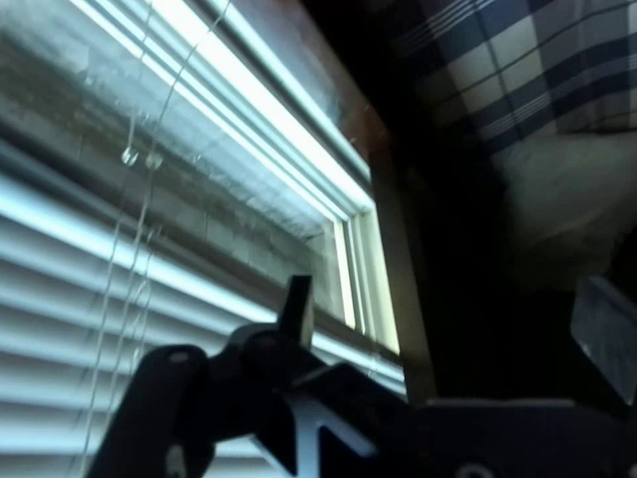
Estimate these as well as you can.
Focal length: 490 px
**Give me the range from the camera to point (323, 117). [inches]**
27.0

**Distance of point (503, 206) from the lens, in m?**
1.246

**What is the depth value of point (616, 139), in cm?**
106.2

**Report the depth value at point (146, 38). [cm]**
58.1

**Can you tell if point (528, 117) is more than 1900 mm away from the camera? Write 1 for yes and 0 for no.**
0

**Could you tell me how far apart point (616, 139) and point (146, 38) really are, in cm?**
99.6

